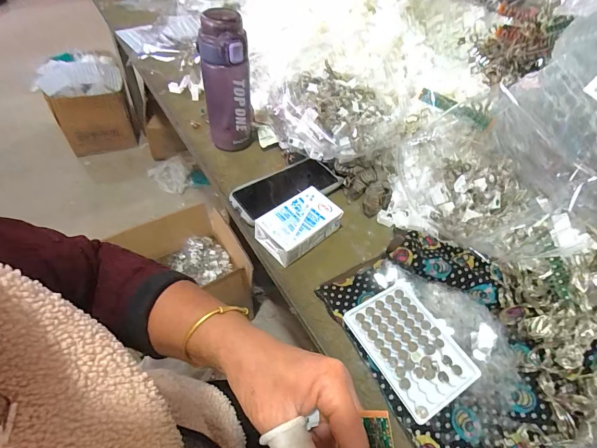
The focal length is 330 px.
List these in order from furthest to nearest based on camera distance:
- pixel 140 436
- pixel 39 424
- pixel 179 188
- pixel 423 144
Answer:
pixel 179 188, pixel 423 144, pixel 140 436, pixel 39 424

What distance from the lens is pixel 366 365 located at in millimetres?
362

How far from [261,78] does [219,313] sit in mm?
481

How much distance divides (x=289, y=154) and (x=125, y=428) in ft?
1.474

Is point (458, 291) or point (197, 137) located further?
point (197, 137)

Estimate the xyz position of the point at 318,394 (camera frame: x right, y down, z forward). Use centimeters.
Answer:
(1.3, 11.0, 21.0)

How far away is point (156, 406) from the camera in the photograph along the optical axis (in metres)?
0.229

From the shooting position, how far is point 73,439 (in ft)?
0.645

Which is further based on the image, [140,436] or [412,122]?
[412,122]

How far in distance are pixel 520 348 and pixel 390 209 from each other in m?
0.240

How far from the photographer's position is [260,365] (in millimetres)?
224

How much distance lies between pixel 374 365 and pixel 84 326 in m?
0.280

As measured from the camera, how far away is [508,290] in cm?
39.2

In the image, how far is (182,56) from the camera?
0.587 meters

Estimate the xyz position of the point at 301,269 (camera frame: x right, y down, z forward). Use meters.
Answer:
(0.004, 0.061, 0.439)

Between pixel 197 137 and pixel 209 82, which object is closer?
pixel 209 82

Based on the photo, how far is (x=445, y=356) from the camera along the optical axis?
1.182 feet

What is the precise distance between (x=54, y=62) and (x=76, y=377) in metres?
1.750

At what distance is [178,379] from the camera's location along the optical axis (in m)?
0.445

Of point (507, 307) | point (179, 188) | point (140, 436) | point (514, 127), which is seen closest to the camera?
point (140, 436)

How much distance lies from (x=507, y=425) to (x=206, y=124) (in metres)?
0.631

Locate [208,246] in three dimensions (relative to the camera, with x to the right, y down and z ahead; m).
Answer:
(-0.288, 0.073, 1.044)

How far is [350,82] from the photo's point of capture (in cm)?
57.2
